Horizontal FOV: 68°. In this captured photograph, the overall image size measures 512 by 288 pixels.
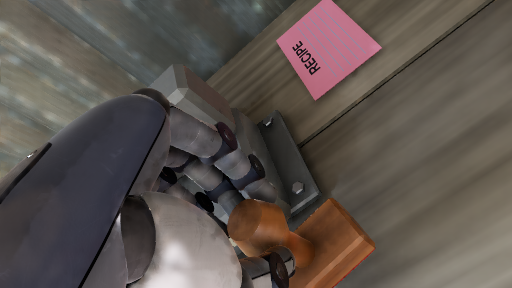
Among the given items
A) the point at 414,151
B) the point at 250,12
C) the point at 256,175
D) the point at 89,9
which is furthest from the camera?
the point at 250,12

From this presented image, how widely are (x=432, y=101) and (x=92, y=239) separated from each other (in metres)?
0.271

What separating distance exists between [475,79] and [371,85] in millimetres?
82

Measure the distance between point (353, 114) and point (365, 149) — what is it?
0.039m

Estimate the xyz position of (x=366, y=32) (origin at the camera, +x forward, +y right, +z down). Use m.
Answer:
(0.367, 0.107, -0.108)

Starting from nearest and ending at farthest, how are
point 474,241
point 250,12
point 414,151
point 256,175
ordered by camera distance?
point 256,175, point 474,241, point 414,151, point 250,12

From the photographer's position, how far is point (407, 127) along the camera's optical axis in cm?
28.9

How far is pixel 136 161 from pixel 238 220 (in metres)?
0.090

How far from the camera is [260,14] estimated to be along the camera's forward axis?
19.68 inches

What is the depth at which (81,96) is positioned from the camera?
529mm

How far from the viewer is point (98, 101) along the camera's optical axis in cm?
53.5

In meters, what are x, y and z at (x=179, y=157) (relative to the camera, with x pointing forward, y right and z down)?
(0.181, -0.037, 0.006)

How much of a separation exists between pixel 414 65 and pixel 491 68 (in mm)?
58

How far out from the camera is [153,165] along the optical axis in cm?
11.3

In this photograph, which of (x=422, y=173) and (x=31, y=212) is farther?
(x=422, y=173)

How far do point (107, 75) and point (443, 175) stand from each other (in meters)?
0.433

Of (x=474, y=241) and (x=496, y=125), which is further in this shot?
(x=496, y=125)

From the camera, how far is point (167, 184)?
0.614ft

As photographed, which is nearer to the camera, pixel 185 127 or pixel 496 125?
pixel 185 127

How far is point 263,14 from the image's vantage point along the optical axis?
50.1 centimetres

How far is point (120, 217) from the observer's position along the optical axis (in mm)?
93

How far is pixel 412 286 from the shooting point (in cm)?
23.3

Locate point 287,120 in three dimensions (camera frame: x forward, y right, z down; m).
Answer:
(0.376, 0.031, -0.023)
